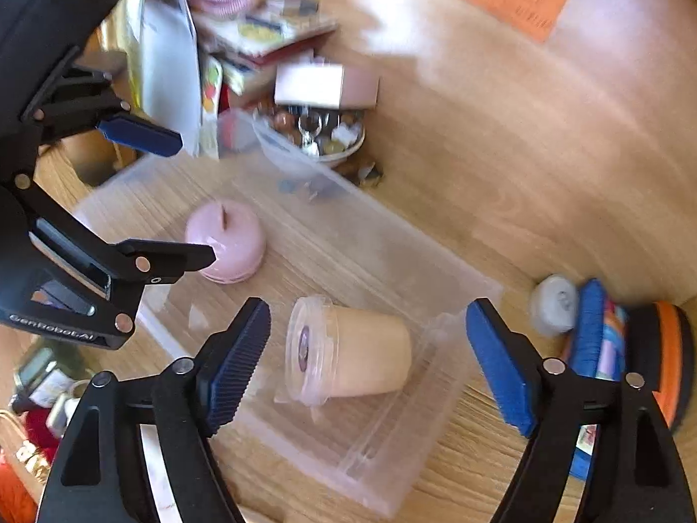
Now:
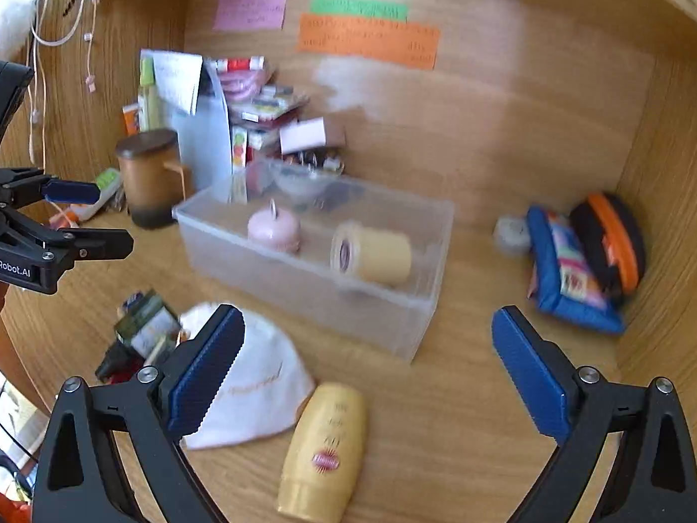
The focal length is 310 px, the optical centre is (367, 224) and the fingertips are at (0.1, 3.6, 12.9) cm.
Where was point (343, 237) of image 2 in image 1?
[304, 322]
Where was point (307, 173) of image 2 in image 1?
[297, 150]
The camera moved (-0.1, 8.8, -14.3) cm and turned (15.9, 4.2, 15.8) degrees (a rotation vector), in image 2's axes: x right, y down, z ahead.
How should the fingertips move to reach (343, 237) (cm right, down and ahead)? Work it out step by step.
Same point in image 1: (304, 322)
Lens distortion: small
Without the rotation = (304, 322) rotated by (-15.9, -4.2, -15.8) degrees = (316, 451)
Disparity in y = 451 - 237 = 214 px
Pixels from centre = 451 - 224 = 227 px
Depth = (focal length * move down - pixels from centre * move ahead) / disparity = (310 * 8.8 - 227 * (-14.3)) / 214 = (2728 - (-3246.1)) / 214 = 5974.1 / 214 = 27.9 cm
Right of the camera = (x - centre x) * depth / focal length = (343 - 367) * 27.9 / 310 = -2.2 cm
Down from the camera = (y - centre y) * depth / focal length = (237 - 224) * 27.9 / 310 = 1.2 cm
From the fingertips = (right, down, depth) - fingertips = (-2.2, 1.2, 27.9) - (0.1, 3.6, 12.9) = (-2.3, -2.4, 15.0) cm
Is that point where the fingertips would close? no
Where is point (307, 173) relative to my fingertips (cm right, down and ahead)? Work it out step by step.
Same point in image 1: (297, 150)
Lens distortion: small
Without the rotation = (297, 150) rotated by (-15.9, -4.2, -15.8) degrees = (268, 261)
Disparity in y = 261 - 173 = 88 px
Pixels from centre = 261 - 224 = 37 px
Depth = (focal length * move down - pixels from centre * move ahead) / disparity = (310 * 8.8 - 37 * (-14.3)) / 88 = (2728 - (-529.1)) / 88 = 3257.1 / 88 = 37.0 cm
Right of the camera = (x - centre x) * depth / focal length = (307 - 367) * 37.0 / 310 = -7.2 cm
Down from the camera = (y - centre y) * depth / focal length = (173 - 224) * 37.0 / 310 = -6.1 cm
From the fingertips = (right, down, depth) - fingertips = (-7.2, -6.1, 37.0) - (0.1, 3.6, 12.9) = (-7.3, -9.7, 24.1) cm
Is that point where the fingertips would close? no
